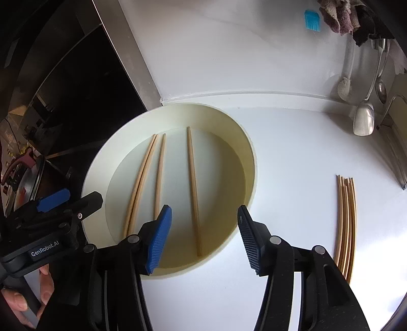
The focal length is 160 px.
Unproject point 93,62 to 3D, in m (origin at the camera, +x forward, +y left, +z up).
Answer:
(0.187, 0.215, 0.217)

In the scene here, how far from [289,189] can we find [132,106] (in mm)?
350

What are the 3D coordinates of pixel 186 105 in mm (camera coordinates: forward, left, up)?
(266, 31, 123)

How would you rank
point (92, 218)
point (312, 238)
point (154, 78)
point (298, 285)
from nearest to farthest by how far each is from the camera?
point (298, 285) < point (312, 238) < point (92, 218) < point (154, 78)

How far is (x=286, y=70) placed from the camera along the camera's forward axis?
253mm

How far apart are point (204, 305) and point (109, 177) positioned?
291 mm

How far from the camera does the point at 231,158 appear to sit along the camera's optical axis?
0.251m

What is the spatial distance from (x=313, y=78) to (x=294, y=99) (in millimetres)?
79

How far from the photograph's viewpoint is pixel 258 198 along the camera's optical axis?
0.234 meters

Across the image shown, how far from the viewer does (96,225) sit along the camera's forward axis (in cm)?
20.5

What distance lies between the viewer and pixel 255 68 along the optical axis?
0.268m

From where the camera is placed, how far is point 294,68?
0.244m

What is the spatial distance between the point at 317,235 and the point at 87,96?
536 millimetres

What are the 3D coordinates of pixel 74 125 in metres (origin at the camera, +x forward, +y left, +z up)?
(0.346, 0.405, 0.149)

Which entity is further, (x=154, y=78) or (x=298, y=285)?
(x=154, y=78)

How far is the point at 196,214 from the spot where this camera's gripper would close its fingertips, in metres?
0.085

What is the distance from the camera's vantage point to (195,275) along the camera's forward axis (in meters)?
0.191

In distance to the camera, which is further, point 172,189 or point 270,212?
point 172,189

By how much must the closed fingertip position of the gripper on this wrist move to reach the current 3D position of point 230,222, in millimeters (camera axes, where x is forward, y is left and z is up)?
(70, -34, -29)

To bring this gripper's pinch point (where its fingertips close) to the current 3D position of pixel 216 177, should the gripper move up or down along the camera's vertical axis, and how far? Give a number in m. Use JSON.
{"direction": "up", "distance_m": 0.030}

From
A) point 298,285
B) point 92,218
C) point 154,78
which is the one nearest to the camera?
point 298,285

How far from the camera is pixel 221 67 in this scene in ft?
0.921

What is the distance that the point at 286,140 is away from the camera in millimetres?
279

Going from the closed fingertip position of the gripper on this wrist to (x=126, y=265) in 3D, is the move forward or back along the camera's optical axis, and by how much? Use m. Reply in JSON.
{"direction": "back", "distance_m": 0.074}

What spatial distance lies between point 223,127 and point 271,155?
0.337 ft

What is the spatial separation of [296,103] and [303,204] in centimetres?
25.1
